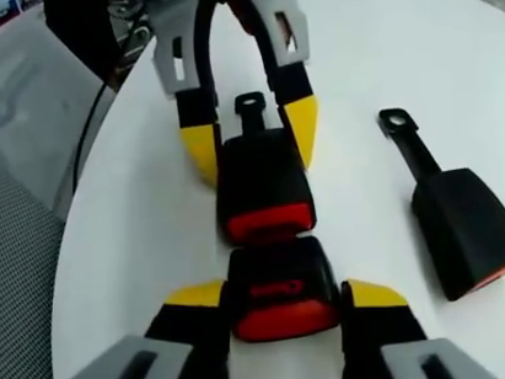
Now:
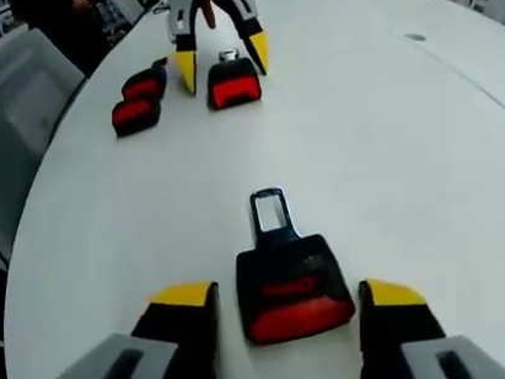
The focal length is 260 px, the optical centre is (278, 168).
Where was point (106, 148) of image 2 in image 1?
hidden
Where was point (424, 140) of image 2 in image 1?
out of view
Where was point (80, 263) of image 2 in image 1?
out of view
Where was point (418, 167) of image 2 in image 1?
out of view
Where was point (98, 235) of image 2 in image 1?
out of view
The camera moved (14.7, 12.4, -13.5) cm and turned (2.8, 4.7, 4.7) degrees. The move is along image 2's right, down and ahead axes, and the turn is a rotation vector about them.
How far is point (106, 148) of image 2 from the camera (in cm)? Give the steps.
In image 1: hidden, so can't triangulate
Depth ≈ 23.7 cm
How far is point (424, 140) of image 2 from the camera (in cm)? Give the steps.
In image 1: out of view, so can't triangulate
Depth ≈ 19.3 cm
